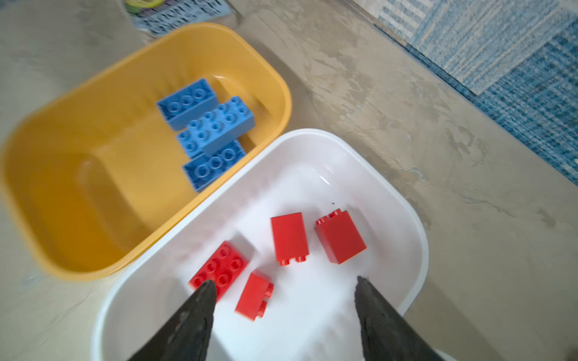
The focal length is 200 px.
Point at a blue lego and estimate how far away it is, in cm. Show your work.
Position in the image: (183, 107)
Edges: (164, 118), (213, 90)
Span in pixels = √((213 - 164)² + (118 - 90)²) = 56 px
Actual span ≈ 6.5 cm
Depth = focal length · actual span / span in pixels = 200 · 6.5 / 56 = 23.2 cm
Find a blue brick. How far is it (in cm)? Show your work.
Position in the image: (229, 121)
Edges: (184, 148), (248, 108)
Span in pixels = √((248 - 184)² + (148 - 108)²) = 75 px
Actual span ≈ 8.3 cm
Depth = focal length · actual span / span in pixels = 200 · 8.3 / 75 = 22.1 cm
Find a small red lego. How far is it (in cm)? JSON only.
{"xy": [336, 229], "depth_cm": 19.9}
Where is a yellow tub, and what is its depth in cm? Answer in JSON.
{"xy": [97, 187], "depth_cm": 22.8}
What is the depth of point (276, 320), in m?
0.20
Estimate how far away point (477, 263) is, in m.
0.23
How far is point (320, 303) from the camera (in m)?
0.21
